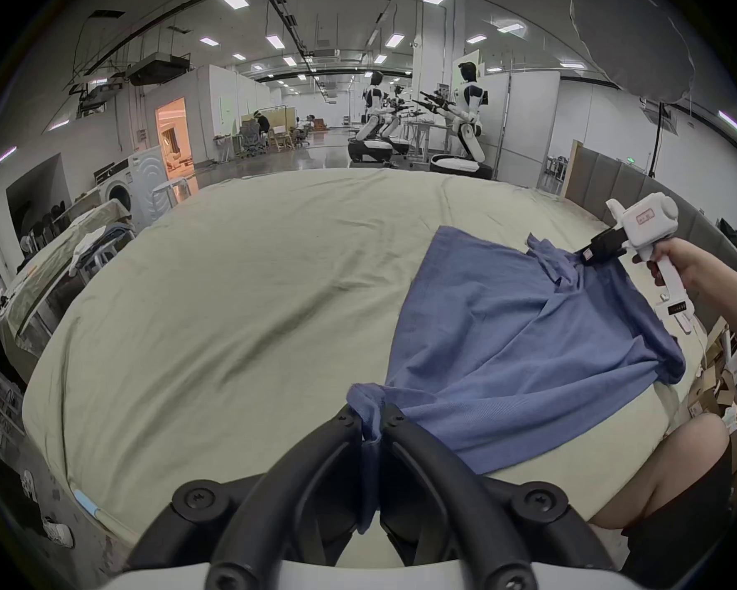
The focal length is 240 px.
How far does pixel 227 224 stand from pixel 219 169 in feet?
19.472

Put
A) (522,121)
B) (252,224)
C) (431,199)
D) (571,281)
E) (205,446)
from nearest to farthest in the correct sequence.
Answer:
(205,446), (571,281), (252,224), (431,199), (522,121)

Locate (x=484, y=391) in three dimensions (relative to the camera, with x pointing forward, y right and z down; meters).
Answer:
(0.154, 0.087, 0.072)

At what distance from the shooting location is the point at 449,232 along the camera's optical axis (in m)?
0.409

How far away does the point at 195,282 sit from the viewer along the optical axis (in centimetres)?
30.3

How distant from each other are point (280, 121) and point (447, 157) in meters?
6.182

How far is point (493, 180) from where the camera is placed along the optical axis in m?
3.099

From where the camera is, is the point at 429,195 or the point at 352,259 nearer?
the point at 352,259

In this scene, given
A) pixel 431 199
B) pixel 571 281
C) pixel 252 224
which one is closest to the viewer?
pixel 571 281

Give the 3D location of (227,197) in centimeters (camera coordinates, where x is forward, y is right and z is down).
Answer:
(67.0, -48.1, -33.7)

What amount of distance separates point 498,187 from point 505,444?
103.9 centimetres

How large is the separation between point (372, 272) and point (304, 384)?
7.00 inches

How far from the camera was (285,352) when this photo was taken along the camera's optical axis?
0.217 meters

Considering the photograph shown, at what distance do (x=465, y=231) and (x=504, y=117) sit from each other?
3580 millimetres

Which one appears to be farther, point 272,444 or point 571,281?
point 571,281

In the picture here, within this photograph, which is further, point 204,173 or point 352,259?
point 204,173

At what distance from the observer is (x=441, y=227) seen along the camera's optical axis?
430 mm

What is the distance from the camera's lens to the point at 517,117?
2157 millimetres

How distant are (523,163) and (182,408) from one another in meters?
3.587

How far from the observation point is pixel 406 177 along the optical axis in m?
0.806

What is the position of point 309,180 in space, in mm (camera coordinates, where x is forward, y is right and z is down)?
(738, -201, -393)

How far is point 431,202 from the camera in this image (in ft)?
1.886

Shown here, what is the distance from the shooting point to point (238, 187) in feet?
2.481
